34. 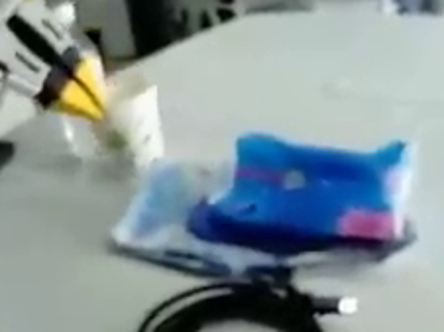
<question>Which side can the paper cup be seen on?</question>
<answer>Left.</answer>
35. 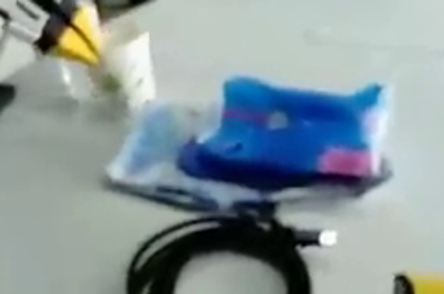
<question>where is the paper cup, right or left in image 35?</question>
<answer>Left.</answer>
